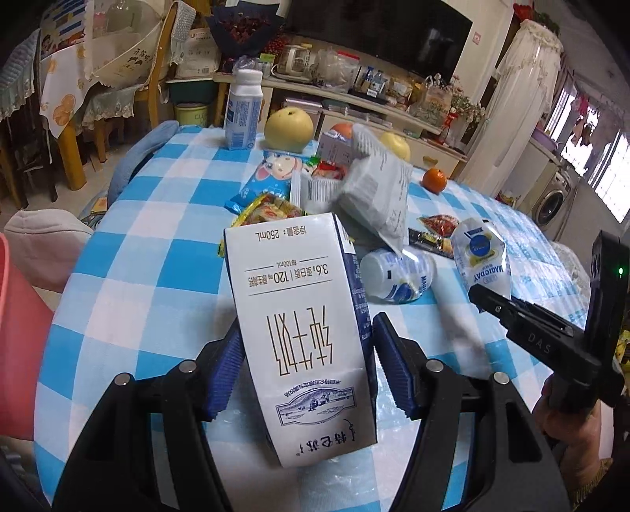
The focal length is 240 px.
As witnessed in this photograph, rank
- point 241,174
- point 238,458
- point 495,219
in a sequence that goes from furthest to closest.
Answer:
point 495,219 > point 241,174 > point 238,458

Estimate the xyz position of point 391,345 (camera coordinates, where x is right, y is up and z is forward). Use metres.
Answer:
(0.032, -0.036, 0.089)

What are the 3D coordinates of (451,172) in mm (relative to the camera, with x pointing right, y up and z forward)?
(1092, 659, 1577)

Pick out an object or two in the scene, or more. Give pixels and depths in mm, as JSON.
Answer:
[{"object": "milk bottle", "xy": [242, 112], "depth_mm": 312}, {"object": "checked table", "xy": [130, 252], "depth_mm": 184}]

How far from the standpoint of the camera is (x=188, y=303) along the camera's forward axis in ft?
0.562

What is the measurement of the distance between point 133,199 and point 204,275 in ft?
0.514

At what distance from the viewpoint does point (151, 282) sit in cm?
17.2

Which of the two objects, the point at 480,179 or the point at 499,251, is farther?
the point at 480,179

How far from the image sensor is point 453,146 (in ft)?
4.922

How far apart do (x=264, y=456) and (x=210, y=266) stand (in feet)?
0.523

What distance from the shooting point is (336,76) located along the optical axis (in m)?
1.046

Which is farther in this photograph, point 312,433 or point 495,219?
point 495,219

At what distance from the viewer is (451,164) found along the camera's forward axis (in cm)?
152.1

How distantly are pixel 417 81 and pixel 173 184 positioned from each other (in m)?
1.771

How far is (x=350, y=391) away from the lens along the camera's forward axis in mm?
95

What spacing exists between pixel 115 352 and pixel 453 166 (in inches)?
80.08

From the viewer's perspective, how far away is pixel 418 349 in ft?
0.277

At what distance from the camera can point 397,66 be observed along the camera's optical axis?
3.942 feet
